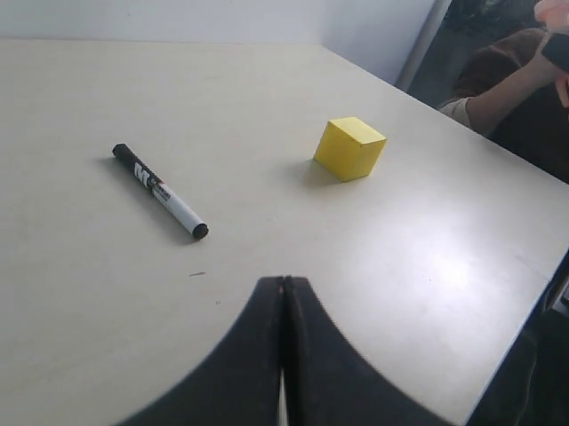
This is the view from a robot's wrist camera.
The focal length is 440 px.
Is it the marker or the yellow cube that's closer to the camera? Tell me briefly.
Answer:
The nearer one is the marker.
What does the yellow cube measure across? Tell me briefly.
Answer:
I'd say 8.1 cm.
